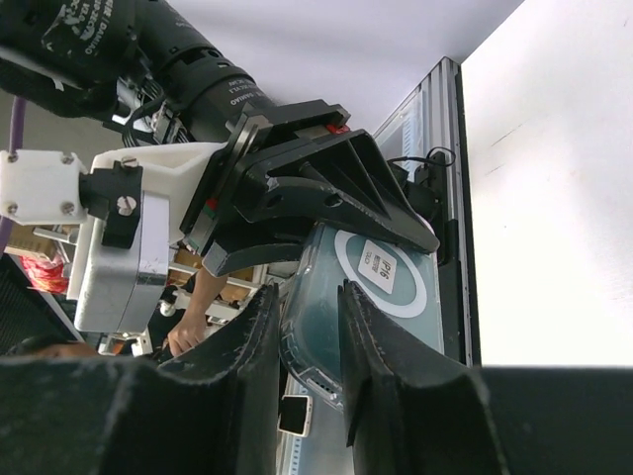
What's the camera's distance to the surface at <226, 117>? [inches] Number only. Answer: 7.0
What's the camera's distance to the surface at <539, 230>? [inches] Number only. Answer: 16.1
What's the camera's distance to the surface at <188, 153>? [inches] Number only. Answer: 5.8
